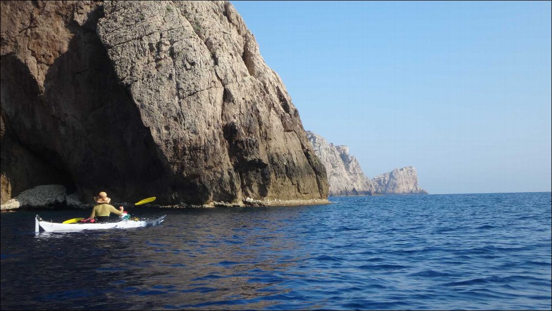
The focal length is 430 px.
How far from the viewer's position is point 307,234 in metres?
19.2

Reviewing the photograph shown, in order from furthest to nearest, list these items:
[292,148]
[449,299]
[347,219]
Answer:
[292,148]
[347,219]
[449,299]

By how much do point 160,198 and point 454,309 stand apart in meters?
36.2

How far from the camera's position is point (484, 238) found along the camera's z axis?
16516 mm

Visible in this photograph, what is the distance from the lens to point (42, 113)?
42.9 metres

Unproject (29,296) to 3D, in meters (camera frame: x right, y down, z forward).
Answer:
(-5.02, 2.87, 8.81)

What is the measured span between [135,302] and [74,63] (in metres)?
40.0

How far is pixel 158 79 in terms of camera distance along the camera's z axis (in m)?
39.5

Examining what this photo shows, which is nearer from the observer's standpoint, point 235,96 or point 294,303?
point 294,303

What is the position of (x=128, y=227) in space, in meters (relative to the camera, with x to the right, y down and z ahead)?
(-7.75, 3.77, 22.75)

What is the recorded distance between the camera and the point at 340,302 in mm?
8586

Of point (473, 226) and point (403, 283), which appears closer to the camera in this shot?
point (403, 283)

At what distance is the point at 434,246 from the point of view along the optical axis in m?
15.1

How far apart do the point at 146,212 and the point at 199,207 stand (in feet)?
22.4

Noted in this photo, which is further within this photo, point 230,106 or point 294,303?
point 230,106

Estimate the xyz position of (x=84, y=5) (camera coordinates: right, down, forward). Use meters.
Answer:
(-19.17, -15.06, 43.34)

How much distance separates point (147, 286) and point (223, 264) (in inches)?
117

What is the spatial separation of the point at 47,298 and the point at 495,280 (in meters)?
9.66

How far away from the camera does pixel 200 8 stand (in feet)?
152

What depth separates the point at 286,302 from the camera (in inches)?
340

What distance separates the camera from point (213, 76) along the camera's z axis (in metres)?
41.5

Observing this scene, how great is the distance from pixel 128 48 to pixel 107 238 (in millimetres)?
26680

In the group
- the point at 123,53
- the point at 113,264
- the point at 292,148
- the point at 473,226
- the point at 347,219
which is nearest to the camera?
the point at 113,264
